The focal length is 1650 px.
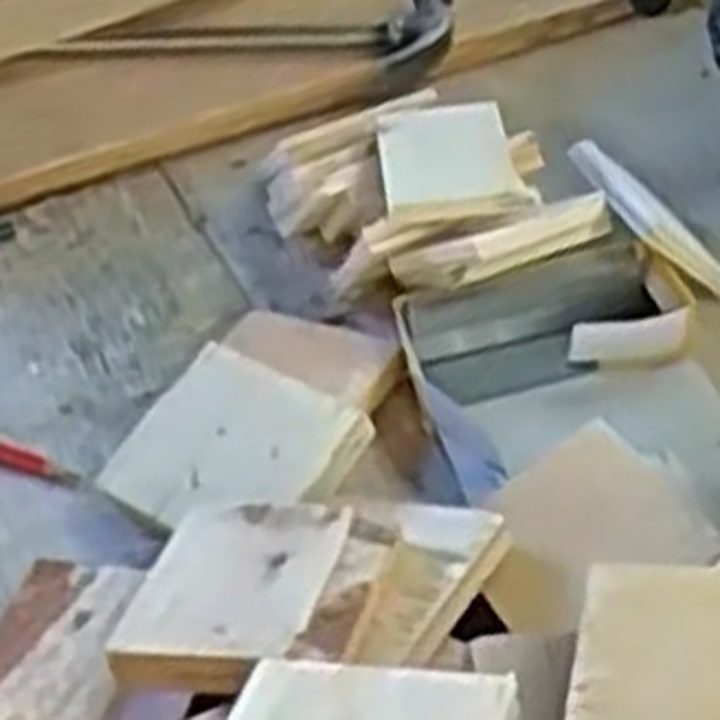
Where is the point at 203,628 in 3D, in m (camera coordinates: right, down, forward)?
(-0.054, 0.093, 0.588)

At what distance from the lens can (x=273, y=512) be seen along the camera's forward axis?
64.4 cm

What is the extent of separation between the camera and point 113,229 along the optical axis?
884mm

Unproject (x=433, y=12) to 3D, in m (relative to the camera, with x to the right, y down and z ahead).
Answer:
(0.043, -0.202, 0.945)

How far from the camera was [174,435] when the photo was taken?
2.289 ft

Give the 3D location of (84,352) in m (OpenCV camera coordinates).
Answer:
(-0.130, -0.004, 0.792)

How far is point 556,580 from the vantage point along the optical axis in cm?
64.8

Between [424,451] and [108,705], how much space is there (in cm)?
19.0

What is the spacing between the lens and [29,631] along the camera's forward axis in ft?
2.11

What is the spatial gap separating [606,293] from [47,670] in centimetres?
31.0

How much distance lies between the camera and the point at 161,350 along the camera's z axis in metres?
0.80

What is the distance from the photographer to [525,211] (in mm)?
765

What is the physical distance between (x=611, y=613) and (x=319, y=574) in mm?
114

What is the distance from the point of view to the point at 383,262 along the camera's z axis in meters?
0.78

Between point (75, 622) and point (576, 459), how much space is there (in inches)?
8.11

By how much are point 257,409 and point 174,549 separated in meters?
0.07

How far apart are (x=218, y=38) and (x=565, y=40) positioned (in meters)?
0.21

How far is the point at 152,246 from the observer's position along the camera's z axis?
2.834 ft
